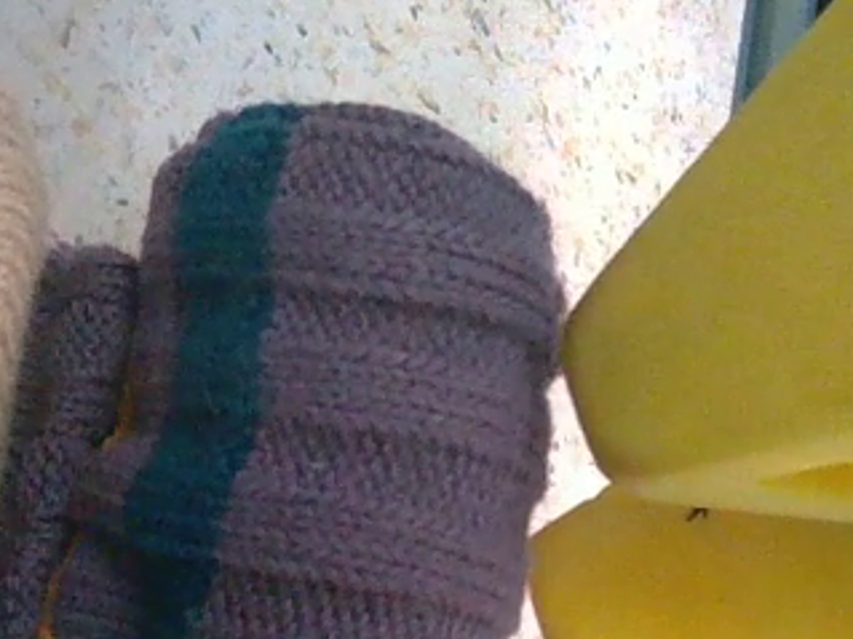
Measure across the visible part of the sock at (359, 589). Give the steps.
Physical span ~ 3.7 cm
Edges: (75, 516), (513, 629)
Apparent span = sqrt((513 - 75)**2 + (629 - 516)**2) = 452 px
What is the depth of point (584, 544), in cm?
11.6
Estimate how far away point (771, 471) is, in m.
0.066
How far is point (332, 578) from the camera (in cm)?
7.4
